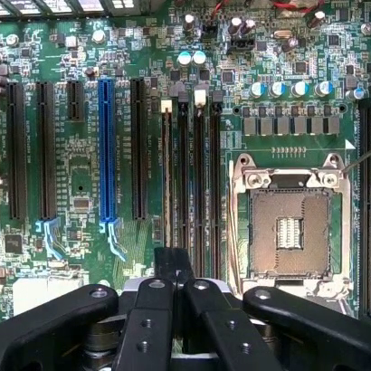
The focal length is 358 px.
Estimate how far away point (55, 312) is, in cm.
9.3
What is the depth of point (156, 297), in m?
0.103
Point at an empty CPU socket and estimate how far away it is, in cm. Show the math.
Position in the image: (290, 230)
Edges: (288, 275), (290, 190)
Size in the image = √((290 - 288)² + (275 - 190)²) = 85 px
Physical size ≈ 5.5 cm
Distance from the camera = focal length · physical size / size in the image = 358 · 5.5 / 85 = 23.2 cm
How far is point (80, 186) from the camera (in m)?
0.237
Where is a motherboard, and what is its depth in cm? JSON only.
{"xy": [81, 163], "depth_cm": 23.8}
